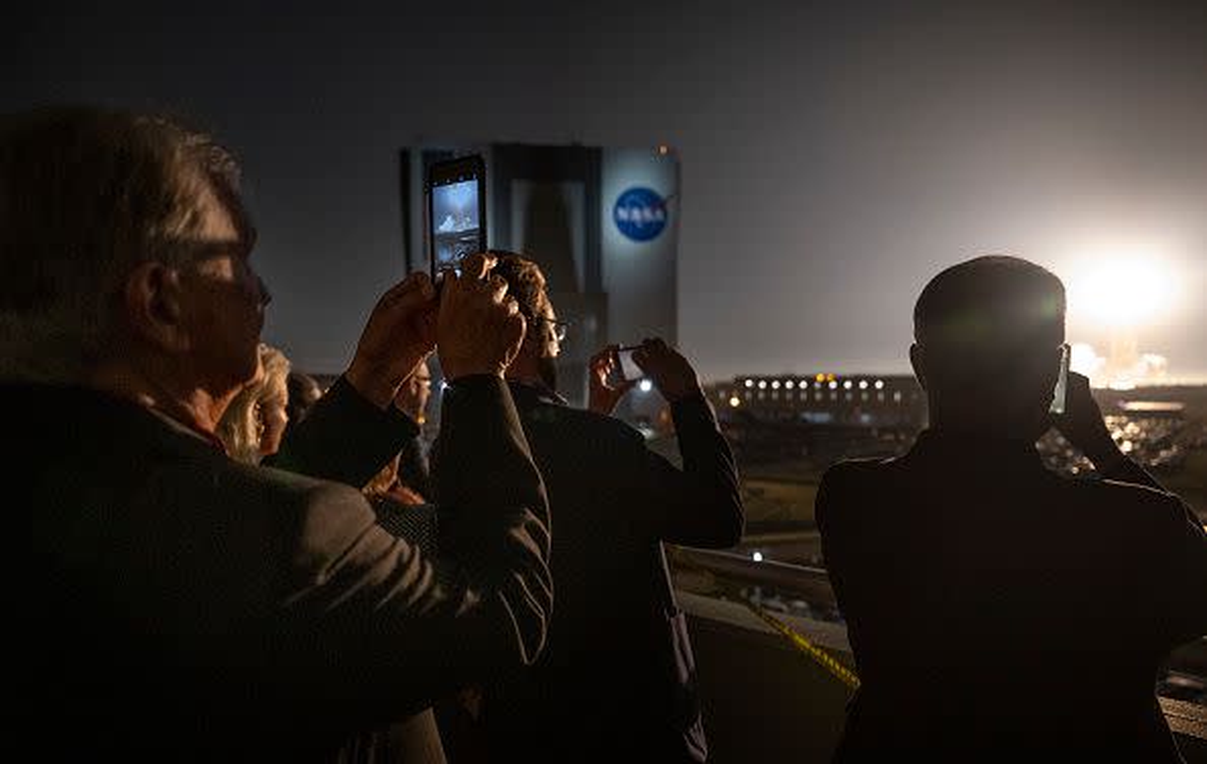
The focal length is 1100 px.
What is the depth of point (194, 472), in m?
0.736
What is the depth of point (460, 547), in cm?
82.0
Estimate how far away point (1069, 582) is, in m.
0.940
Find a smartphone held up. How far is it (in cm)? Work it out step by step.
Location: (456, 212)
Edge pixels: (437, 283), (462, 157)
Apparent size = √((462 - 437)² + (283 - 157)²) = 128 px
True size ≈ 13.0 cm
Depth = focal length · true size / apparent size = 1100 · 13.0 / 128 = 111.7 cm
